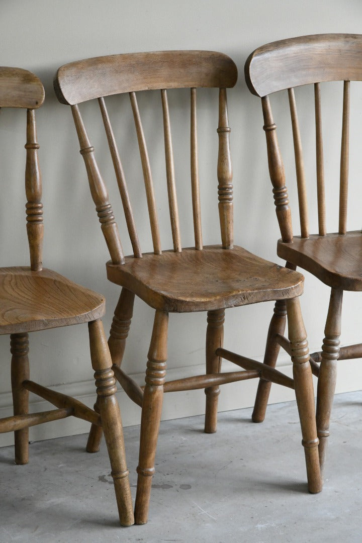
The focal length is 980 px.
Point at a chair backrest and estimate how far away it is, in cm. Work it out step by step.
Location: (162, 80)
Endpoints: (136, 54), (175, 250)
Size in the image = √((175 - 136)² + (250 - 54)²) = 200 px
Physical size ≈ 42.5 cm
Depth = focal length × physical size / size in the image = 980 × 42.5 / 200 = 208.2 cm
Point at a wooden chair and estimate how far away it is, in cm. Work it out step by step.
Location: (181, 266)
Endpoints: (132, 54), (311, 490)
Size in the image = √((311 - 132)² + (490 - 54)²) = 471 px
Physical size ≈ 97.5 cm
Depth = focal length × physical size / size in the image = 980 × 97.5 / 471 = 202.9 cm
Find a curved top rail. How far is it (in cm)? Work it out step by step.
Location: (142, 74)
Endpoints: (54, 82), (235, 66)
Size in the image = √((235 - 54)² + (82 - 66)²) = 182 px
Physical size ≈ 38.7 cm
Depth = focal length × physical size / size in the image = 980 × 38.7 / 182 = 208.4 cm
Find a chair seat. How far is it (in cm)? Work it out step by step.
Location: (204, 279)
Endpoints: (107, 275), (302, 281)
Size in the image = √((302 - 107)² + (281 - 275)²) = 195 px
Physical size ≈ 38.3 cm
Depth = focal length × physical size / size in the image = 980 × 38.3 / 195 = 192.5 cm
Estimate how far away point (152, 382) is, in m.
1.855
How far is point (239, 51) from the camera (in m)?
2.212
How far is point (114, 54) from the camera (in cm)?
212.9
